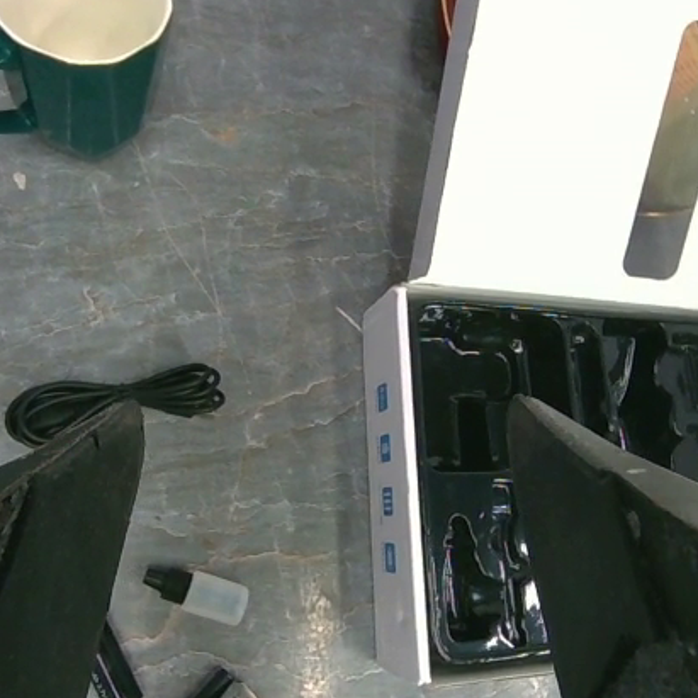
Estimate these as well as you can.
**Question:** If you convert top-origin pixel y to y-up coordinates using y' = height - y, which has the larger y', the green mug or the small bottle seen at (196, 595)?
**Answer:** the green mug

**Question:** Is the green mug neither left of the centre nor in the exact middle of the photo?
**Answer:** no

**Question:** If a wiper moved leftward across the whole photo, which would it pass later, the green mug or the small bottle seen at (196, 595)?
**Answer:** the green mug

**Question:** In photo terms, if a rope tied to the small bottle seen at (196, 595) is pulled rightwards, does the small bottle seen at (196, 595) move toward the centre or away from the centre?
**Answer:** toward the centre

